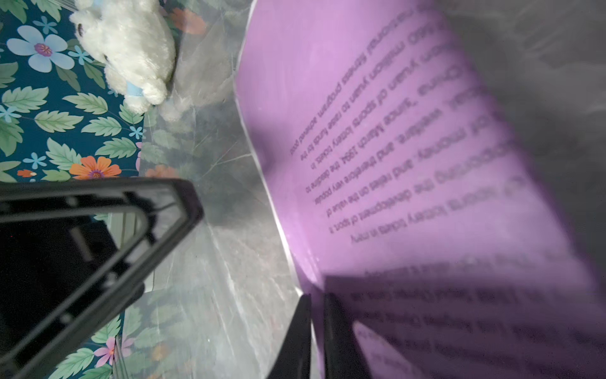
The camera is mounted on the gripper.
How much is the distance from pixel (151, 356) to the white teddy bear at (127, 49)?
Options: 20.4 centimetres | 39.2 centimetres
39.2 centimetres
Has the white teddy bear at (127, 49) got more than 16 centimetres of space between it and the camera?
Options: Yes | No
Yes
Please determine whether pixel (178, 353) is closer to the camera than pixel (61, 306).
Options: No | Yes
No
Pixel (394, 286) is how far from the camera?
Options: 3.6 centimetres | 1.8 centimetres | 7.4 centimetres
7.4 centimetres
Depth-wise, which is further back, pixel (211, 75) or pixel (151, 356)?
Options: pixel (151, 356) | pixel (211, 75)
pixel (151, 356)
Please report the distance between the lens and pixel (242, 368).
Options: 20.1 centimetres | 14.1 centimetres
14.1 centimetres
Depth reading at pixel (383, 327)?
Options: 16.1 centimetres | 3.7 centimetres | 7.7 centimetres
7.7 centimetres
